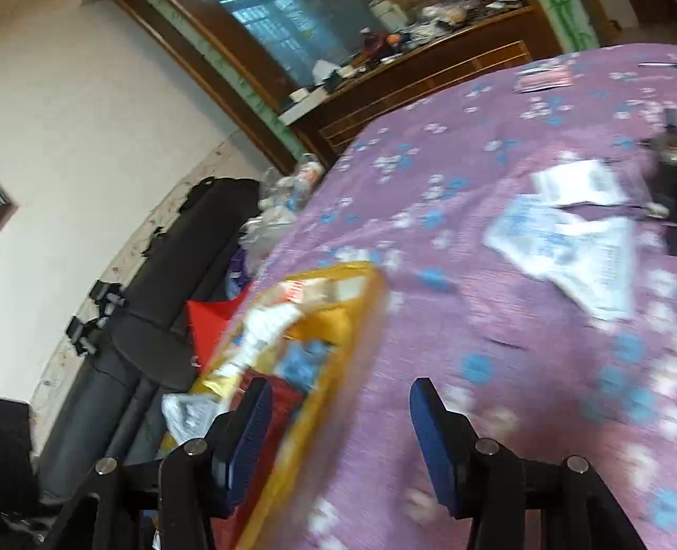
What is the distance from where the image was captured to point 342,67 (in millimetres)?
1156

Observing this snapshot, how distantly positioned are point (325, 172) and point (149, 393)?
1115 millimetres

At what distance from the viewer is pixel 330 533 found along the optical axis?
16.1 cm

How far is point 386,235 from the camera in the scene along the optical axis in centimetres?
36.2

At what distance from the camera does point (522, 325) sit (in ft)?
0.62

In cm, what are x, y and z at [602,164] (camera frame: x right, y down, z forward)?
(24.4, -11.0, 21.4)

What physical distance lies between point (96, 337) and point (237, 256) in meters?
0.66

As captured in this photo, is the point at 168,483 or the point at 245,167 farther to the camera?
the point at 245,167

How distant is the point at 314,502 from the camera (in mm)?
180

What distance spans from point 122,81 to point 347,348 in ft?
6.03

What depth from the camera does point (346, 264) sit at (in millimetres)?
294

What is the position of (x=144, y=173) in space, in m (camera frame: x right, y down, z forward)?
(-0.923, -0.504, 1.299)

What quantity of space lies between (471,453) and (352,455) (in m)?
0.16

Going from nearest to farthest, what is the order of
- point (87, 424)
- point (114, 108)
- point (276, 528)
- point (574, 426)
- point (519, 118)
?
point (574, 426), point (276, 528), point (519, 118), point (87, 424), point (114, 108)

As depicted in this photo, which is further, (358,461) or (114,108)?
(114,108)

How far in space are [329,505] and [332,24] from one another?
1.59 metres

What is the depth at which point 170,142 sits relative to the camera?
4.629 ft

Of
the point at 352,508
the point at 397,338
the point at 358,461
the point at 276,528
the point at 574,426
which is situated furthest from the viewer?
the point at 397,338

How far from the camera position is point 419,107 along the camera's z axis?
2.062 feet

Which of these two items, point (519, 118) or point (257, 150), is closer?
point (519, 118)

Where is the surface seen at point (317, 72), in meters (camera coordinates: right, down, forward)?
(-0.089, -0.861, 1.174)

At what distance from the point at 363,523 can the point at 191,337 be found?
3.492ft

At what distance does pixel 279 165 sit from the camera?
5.326 feet
